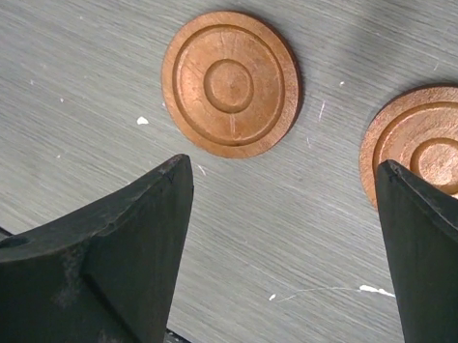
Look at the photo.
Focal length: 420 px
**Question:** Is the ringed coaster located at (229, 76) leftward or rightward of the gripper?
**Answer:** left

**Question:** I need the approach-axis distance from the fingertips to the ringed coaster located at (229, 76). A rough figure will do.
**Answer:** around 0.14 meters

